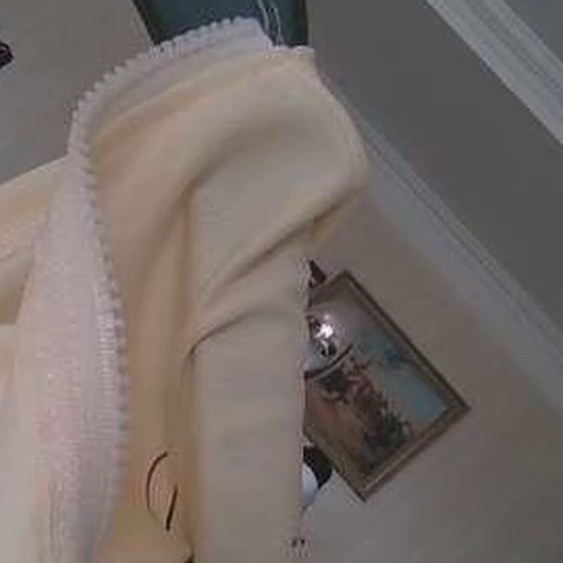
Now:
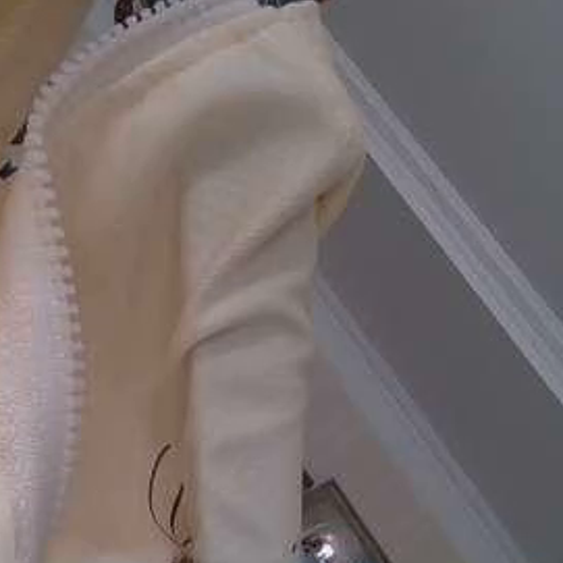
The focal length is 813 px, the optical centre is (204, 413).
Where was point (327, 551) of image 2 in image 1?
[326, 331]
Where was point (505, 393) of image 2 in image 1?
[509, 149]
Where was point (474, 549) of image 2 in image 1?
[496, 318]
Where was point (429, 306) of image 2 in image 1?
[419, 68]
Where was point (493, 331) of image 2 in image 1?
[488, 83]
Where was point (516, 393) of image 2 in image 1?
[519, 147]
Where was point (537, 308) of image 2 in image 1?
[531, 48]
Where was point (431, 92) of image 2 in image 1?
out of view
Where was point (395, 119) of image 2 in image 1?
out of view
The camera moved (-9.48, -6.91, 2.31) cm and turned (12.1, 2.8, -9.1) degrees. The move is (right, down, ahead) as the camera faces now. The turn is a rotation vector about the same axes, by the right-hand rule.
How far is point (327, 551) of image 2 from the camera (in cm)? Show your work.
In image 1: (326, 331)
Lens distortion: small
Without the rotation = (326, 331) rotated by (-12.1, -2.8, 9.1) degrees = (284, 520)
Parallax in x = 284 - 327 = -43 px
Pixels from centre = 284 - 204 = 80 px
Depth = (focal length · move right - pixels from centre · move ahead) / parallax = (813 · (-9.48) - 80 · 2.31) / (-43) = (-7707.24 - 184.8) / (-43) = -7892.04 / (-43) = 183.5 cm
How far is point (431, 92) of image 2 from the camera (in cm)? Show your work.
In image 1: out of view, so can't triangulate
Depth ≈ 268.6 cm
